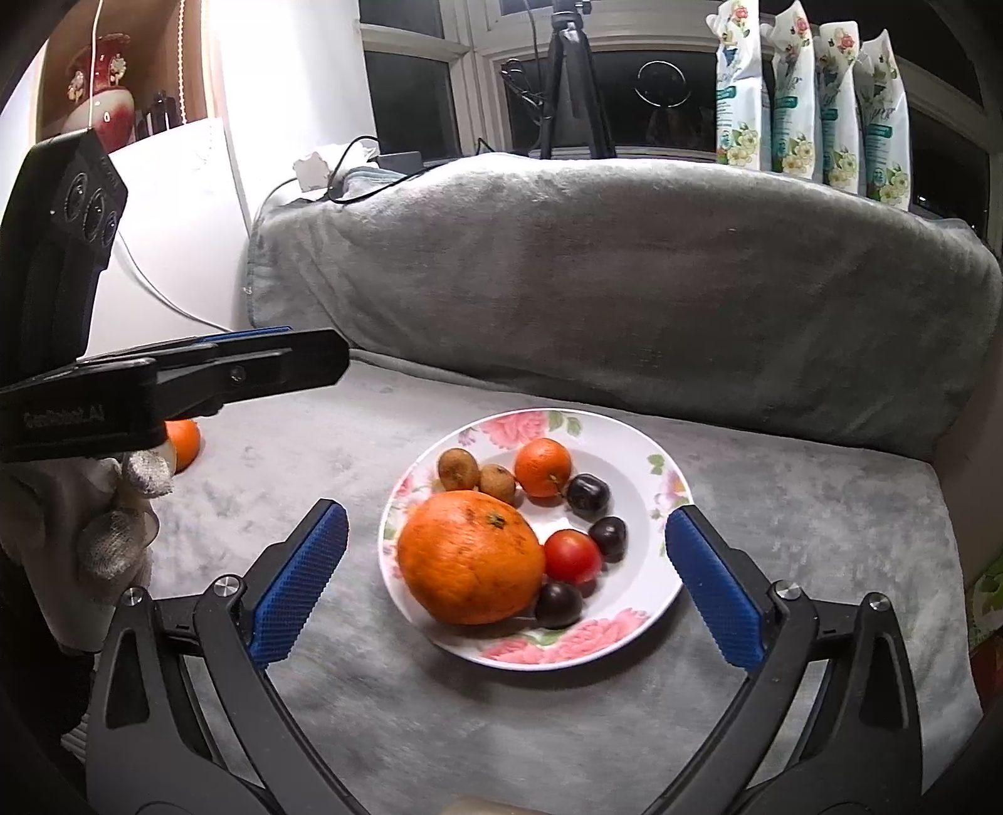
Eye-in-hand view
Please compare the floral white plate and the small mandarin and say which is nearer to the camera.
The floral white plate
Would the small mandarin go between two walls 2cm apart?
No
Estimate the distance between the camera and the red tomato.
About 18cm
